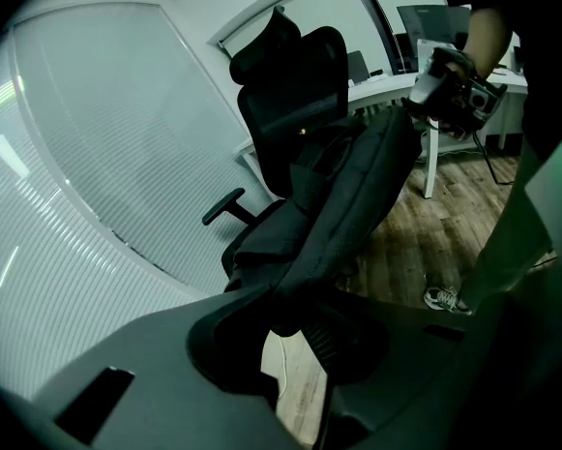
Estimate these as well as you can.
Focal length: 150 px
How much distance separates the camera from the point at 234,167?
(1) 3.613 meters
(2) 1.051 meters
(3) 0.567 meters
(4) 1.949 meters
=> 2
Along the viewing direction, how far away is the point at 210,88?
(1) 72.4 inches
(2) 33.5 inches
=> 2
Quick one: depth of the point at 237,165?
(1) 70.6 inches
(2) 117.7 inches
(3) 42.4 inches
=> 3
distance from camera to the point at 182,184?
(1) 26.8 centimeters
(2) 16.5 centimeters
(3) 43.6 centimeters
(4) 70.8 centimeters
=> 4
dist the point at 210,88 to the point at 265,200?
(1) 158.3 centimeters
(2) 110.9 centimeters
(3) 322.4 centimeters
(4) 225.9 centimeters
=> 2
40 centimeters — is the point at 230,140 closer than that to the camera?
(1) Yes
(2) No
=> 2
